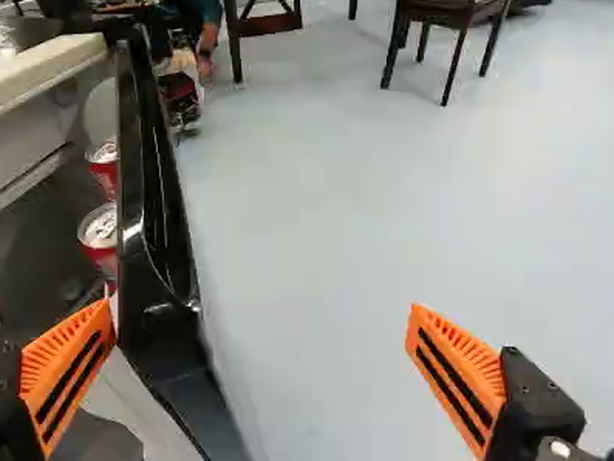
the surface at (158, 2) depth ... 1.324 m
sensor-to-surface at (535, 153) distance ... 1.644 m
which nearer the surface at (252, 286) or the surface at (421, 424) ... the surface at (421, 424)
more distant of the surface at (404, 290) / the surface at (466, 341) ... the surface at (404, 290)
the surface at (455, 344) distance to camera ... 0.152 m
